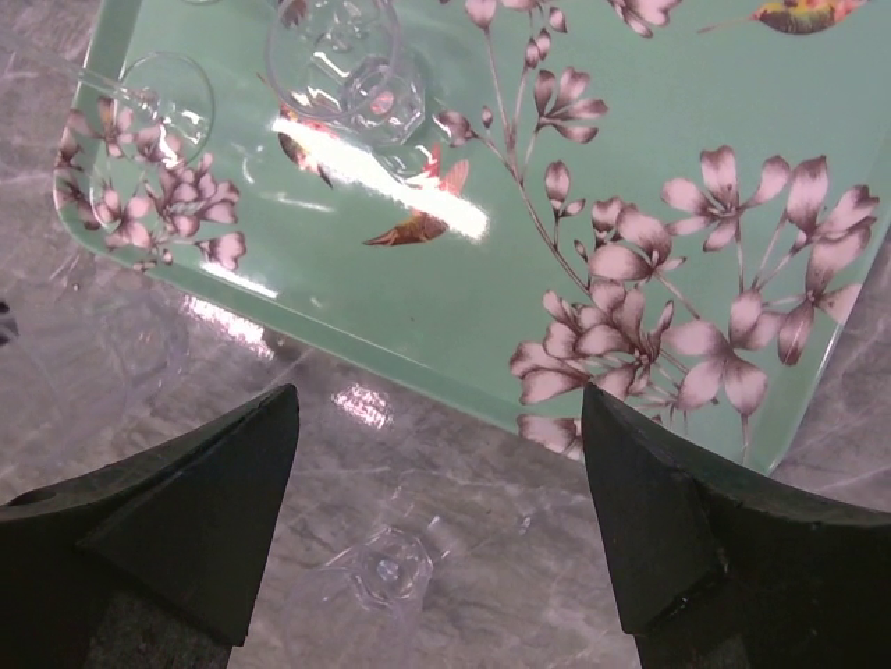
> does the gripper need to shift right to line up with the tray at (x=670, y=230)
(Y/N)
Y
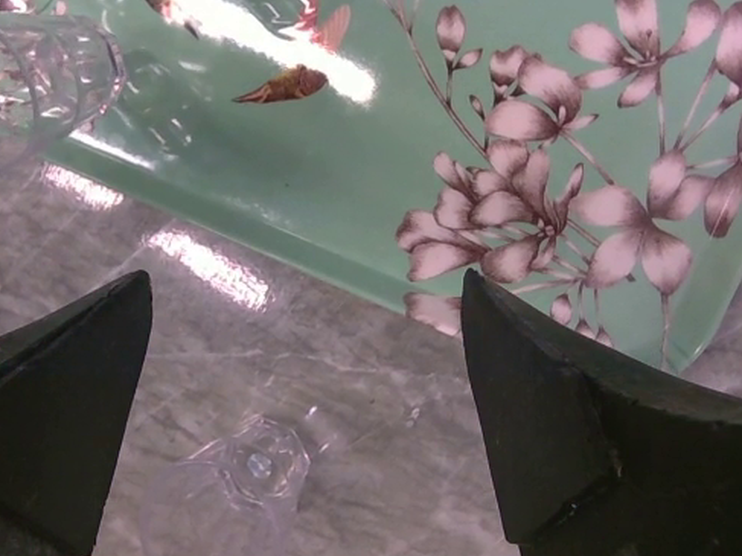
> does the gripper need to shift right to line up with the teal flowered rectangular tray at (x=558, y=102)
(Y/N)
Y
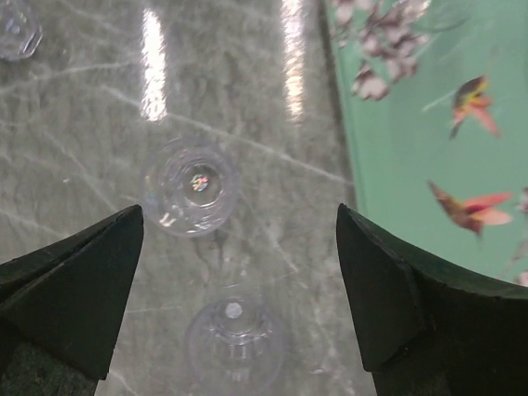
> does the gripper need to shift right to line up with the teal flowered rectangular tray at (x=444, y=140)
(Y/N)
Y
